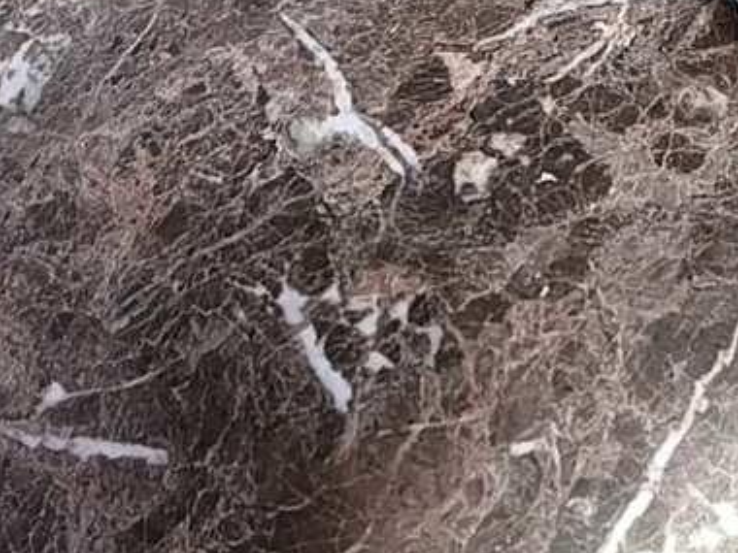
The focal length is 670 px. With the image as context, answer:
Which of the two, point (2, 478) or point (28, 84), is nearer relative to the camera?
point (2, 478)

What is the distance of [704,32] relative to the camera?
21.1 cm

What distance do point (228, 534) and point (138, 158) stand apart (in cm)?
11.8

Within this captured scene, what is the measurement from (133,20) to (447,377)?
0.159 meters

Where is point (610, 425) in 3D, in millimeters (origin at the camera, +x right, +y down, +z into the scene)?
(71, 43, 183)

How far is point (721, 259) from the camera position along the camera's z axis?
19.3 centimetres

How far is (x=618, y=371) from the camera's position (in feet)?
0.612

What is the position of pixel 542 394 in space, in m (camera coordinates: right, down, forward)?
(0.050, 0.034, 0.185)

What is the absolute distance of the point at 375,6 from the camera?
211mm

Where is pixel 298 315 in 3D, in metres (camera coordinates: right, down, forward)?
(-0.020, 0.011, 0.190)

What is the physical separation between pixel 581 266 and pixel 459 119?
5.9cm

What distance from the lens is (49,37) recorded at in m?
0.210

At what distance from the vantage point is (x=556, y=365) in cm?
18.7

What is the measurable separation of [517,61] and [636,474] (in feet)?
0.443

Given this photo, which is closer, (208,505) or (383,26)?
(208,505)

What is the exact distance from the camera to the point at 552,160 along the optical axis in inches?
7.86

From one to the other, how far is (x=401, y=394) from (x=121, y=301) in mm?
88

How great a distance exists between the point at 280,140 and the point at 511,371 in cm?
9.8

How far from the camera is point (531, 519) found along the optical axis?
0.584ft

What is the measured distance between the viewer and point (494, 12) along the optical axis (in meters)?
0.210

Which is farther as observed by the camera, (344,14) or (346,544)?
(344,14)
